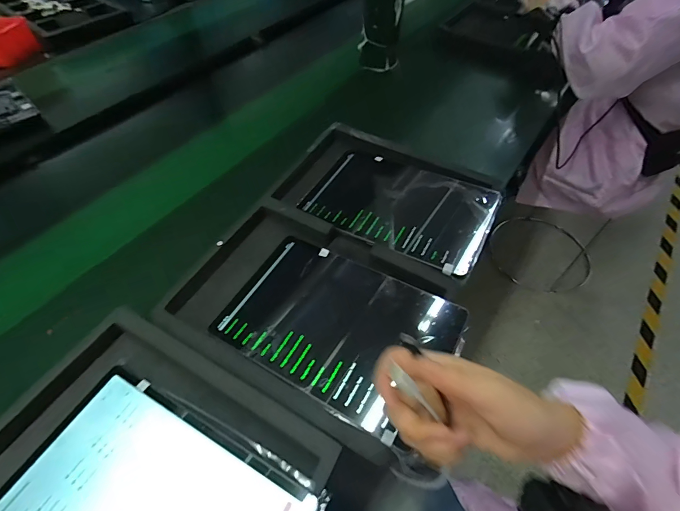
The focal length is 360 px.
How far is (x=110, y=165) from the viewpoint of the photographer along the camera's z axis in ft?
2.656

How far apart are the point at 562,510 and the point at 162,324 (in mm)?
408

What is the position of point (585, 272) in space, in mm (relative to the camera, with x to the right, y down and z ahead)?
(950, 64, 1383)

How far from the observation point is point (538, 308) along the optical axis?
129.1cm

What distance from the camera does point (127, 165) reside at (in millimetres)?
842

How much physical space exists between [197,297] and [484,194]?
0.414 meters

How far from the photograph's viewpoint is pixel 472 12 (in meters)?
0.832

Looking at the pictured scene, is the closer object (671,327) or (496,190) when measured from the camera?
(496,190)

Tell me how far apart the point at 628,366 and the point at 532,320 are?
30.0 centimetres

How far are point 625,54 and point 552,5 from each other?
6.98 inches

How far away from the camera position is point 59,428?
35.5 centimetres

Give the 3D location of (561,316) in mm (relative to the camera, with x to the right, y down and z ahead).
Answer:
(788, 218, 1273)

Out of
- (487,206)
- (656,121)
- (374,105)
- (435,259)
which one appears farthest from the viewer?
(374,105)

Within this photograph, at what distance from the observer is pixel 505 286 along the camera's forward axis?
1345mm

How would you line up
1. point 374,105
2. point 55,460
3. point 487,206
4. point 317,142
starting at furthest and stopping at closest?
point 374,105
point 317,142
point 487,206
point 55,460

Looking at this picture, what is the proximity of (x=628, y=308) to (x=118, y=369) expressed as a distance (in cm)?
158.1

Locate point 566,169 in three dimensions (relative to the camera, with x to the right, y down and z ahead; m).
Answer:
(0.580, -0.220, 0.916)

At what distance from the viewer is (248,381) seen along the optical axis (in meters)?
0.365

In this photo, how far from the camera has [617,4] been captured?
0.837 m

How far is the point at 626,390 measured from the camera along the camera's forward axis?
1123 millimetres

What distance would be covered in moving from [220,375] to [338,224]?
243 millimetres

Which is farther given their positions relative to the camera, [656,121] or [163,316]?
[656,121]

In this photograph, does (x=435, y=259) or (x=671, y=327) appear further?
(x=671, y=327)
